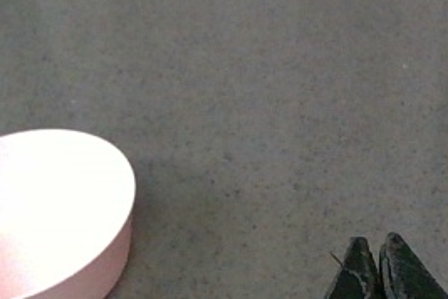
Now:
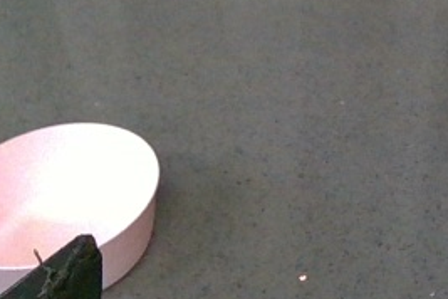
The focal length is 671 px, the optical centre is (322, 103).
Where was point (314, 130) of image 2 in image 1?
[312, 133]
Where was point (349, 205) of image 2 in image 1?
[350, 223]
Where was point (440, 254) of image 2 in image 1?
out of view
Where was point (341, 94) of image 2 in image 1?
[342, 93]
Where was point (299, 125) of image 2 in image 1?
[295, 127]
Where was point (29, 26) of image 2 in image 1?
[3, 12]
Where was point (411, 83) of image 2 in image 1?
[419, 80]
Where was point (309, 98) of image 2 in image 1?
[307, 96]
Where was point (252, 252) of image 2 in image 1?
[241, 278]
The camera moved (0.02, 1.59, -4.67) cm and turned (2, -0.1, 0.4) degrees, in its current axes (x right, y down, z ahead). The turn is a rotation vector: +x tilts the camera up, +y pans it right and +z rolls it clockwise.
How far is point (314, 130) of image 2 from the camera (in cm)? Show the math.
Same point in image 1: (312, 133)
Lens distortion: small
Corrected for the turn = (312, 133) rotated by (-2, 0.1, -0.4) degrees = (313, 157)
Parallax in y = 157 - 130 = 27 px
Pixels from centre = 157 - 103 = 54 px
Depth = (focal length * move down - pixels from centre * move ahead) / parallax = (671 * 1.59 - 54 * (-4.67)) / 27 = (1066.89 - (-252.18)) / 27 = 1319.07 / 27 = 48.9 cm
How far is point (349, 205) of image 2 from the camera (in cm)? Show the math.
Same point in image 1: (350, 223)
Lens distortion: small
Corrected for the turn = (350, 223) rotated by (-2, 0.1, -0.4) degrees = (352, 247)
Parallax in y = 247 - 205 = 42 px
Pixels from centre = 247 - 103 = 144 px
Depth = (focal length * move down - pixels from centre * move ahead) / parallax = (671 * 1.59 - 144 * (-4.67)) / 42 = (1066.89 - (-672.48)) / 42 = 1739.37 / 42 = 41.4 cm
